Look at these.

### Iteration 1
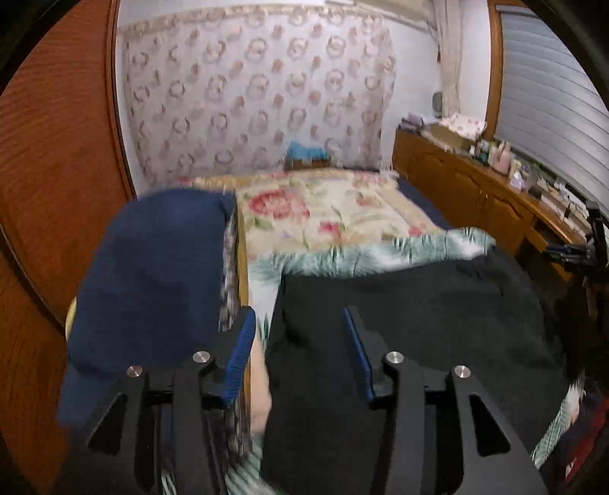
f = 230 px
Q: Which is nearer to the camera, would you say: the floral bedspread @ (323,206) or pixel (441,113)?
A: the floral bedspread @ (323,206)
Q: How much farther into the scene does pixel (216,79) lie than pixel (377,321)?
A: 113.5 centimetres
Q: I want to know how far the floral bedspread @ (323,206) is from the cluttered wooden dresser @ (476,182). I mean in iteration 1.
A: 111.8 centimetres
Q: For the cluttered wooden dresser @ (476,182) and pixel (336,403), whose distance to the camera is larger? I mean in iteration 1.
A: the cluttered wooden dresser @ (476,182)

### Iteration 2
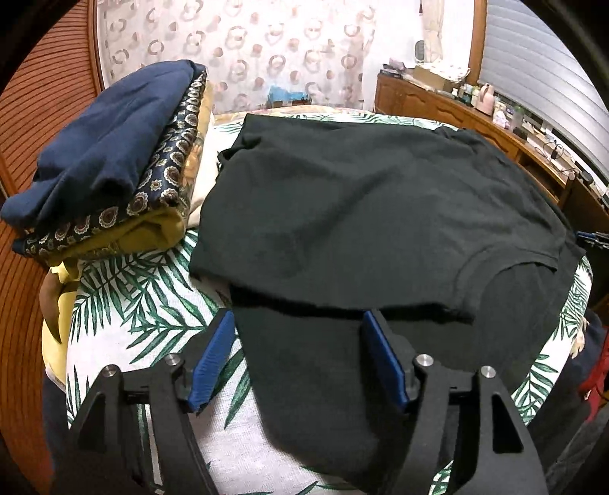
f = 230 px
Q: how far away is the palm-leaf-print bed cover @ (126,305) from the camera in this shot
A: 12.8 centimetres
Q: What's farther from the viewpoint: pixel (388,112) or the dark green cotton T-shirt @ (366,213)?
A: pixel (388,112)
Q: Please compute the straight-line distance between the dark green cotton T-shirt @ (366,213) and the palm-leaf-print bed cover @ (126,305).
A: 18.7 centimetres
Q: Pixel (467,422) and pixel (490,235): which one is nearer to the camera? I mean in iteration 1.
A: pixel (467,422)
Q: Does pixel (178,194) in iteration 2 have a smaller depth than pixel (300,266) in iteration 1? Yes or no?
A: yes
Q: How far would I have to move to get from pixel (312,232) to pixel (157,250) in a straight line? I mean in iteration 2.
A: 12.0 centimetres
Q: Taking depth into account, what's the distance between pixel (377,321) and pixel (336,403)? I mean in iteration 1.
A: 11.0 centimetres
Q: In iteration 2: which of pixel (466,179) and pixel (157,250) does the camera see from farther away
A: pixel (466,179)
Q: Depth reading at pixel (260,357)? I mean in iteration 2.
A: 10.9 centimetres
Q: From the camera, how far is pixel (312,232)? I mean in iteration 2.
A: 15.3 centimetres
